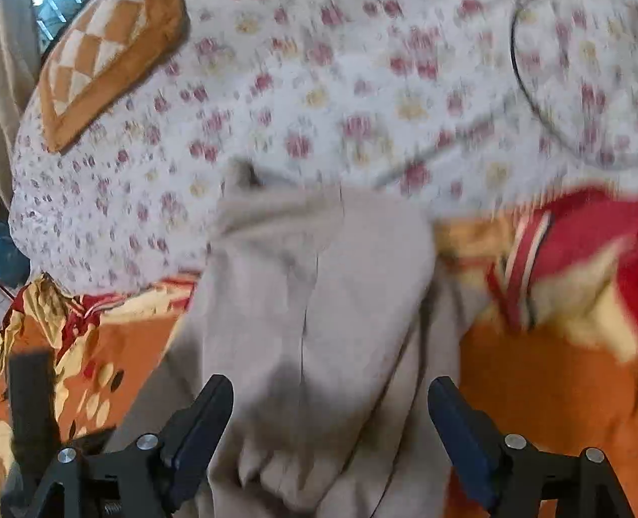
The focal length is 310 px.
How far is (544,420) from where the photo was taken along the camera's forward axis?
135 mm

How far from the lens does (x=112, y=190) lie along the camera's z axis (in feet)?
1.401

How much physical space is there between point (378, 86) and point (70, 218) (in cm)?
63.6

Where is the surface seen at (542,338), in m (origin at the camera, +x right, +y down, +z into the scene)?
(0.163, 0.053, 0.176)

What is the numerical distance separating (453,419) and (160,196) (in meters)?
0.433

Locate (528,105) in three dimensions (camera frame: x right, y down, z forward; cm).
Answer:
(20.0, -15.9, 22.4)

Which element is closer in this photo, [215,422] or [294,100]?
[215,422]

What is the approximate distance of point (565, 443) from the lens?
11.6 cm

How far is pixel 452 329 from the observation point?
180 millimetres

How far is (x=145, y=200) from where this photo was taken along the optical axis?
0.403 metres

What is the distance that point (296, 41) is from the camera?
0.974 feet

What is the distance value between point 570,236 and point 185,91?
0.461m

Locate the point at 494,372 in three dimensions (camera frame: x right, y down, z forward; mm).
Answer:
(119, 74, 174)

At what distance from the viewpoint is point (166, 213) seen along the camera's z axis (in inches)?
15.43

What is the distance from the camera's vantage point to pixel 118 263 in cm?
46.1

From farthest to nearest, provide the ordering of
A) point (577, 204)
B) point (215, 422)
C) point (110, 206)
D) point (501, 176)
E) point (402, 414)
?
point (110, 206), point (501, 176), point (577, 204), point (402, 414), point (215, 422)

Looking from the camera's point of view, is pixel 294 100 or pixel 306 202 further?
pixel 294 100

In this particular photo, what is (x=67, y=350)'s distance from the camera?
463mm

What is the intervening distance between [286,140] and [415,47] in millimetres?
176

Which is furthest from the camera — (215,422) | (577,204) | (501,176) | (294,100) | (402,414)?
(294,100)

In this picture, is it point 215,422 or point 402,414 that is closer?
point 215,422

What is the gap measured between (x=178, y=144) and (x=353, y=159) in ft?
0.801

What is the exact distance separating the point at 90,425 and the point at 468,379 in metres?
0.427
